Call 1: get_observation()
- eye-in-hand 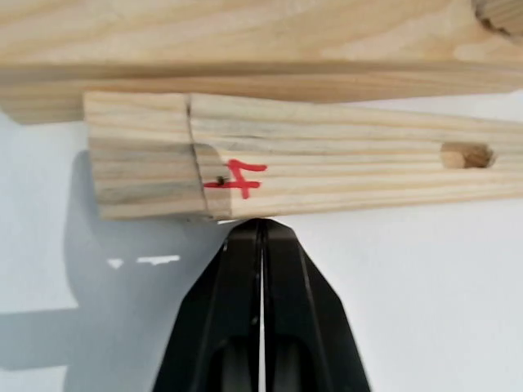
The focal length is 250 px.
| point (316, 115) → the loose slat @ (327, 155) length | 15 millimeters |
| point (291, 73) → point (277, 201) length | 45 millimeters |
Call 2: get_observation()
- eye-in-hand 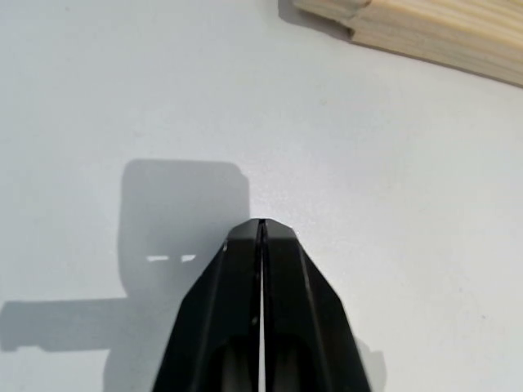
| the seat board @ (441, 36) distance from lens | 100 millimeters |
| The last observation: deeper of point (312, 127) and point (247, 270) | point (312, 127) |
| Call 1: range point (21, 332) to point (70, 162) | 57 millimeters |
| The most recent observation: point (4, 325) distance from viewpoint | 85 millimeters |
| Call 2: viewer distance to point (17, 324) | 86 millimeters |
